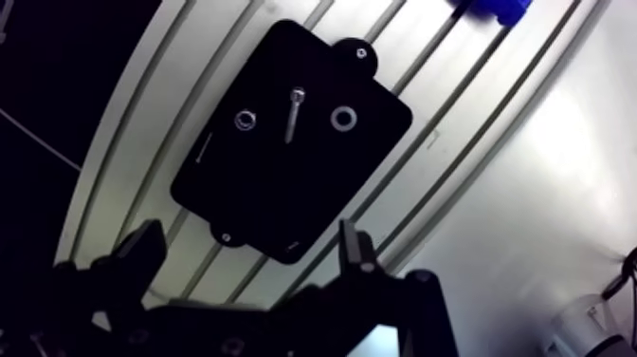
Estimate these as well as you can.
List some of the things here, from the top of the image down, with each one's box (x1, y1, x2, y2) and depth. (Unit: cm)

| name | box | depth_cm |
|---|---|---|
| black rectangular plate | [172, 21, 412, 264] | 32.6 |
| silver metal bolt | [285, 87, 306, 143] | 30.5 |
| silver metal washer | [331, 106, 357, 132] | 32.3 |
| silver metal washer | [234, 109, 257, 131] | 31.5 |

